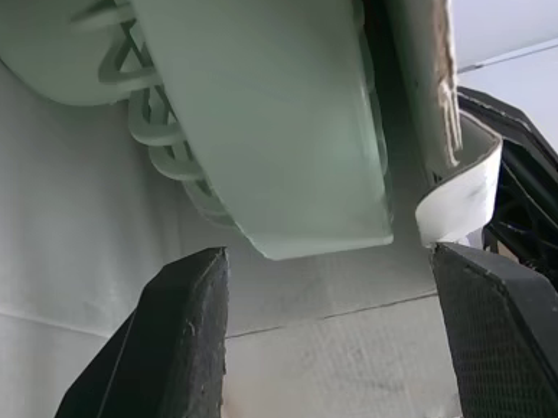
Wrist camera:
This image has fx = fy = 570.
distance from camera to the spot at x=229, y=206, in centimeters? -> 8.5
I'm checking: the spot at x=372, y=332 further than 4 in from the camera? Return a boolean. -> True
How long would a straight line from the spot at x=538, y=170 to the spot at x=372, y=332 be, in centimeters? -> 6.7
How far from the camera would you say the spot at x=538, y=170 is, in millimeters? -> 161
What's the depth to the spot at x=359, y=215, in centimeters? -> 9.1
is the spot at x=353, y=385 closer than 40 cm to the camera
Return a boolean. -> True
